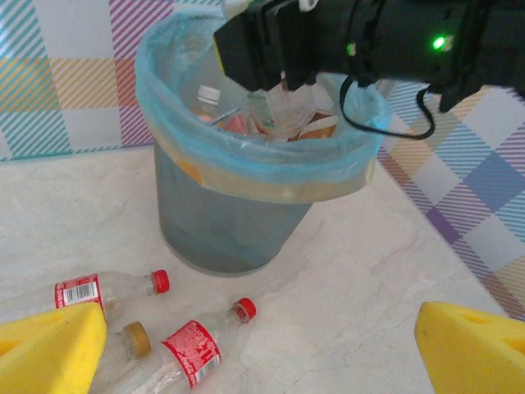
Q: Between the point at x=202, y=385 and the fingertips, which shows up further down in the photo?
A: The point at x=202, y=385
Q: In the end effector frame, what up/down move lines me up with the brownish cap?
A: Down 23.4 centimeters
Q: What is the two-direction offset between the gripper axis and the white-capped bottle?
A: Left 6.6 centimeters and up 0.3 centimeters
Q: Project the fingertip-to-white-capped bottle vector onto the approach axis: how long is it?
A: 38.7 centimeters
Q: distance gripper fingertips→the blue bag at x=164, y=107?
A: 22.9 centimeters
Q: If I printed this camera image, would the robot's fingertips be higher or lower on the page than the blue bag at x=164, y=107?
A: Lower
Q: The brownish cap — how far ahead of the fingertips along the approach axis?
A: 19.2 centimeters
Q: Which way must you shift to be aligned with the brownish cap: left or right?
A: Left
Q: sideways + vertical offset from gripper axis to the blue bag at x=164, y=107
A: Left 8.0 centimeters and up 2.2 centimeters
